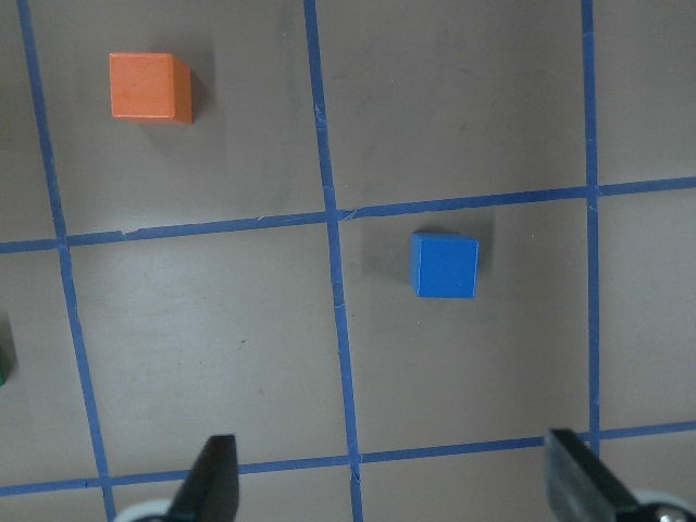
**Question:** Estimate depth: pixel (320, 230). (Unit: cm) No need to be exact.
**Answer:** 46 centimeters

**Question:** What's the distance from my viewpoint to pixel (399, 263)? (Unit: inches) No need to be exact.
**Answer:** 18 inches

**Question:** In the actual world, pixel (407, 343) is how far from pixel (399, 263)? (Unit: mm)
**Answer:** 77 millimeters

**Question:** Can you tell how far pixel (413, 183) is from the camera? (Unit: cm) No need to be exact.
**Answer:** 46 centimeters

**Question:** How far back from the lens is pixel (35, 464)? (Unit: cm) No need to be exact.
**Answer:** 49 centimeters

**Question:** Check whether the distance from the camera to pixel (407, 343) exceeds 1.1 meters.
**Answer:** nope

